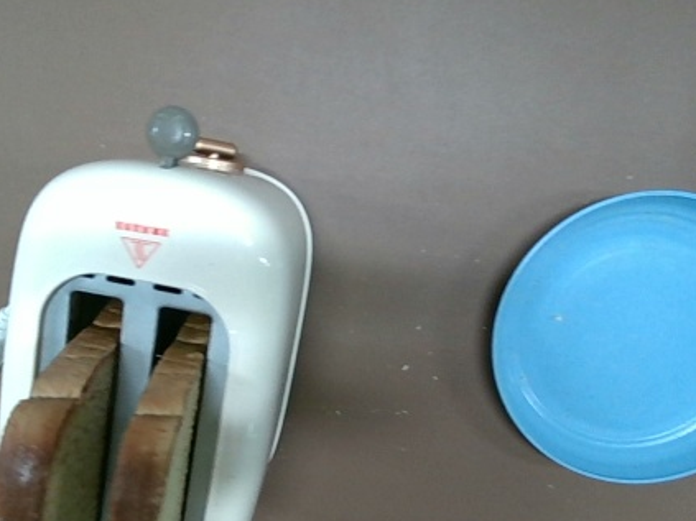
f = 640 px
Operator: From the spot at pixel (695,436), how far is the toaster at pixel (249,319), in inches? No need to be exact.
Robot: 13 in
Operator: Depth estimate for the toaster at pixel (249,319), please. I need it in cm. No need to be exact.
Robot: 28 cm
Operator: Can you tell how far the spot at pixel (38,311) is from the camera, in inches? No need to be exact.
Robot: 11 in
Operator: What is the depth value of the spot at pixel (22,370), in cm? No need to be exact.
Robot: 28 cm
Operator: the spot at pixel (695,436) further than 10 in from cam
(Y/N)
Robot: Y
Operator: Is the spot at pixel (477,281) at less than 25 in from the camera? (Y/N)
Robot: Y
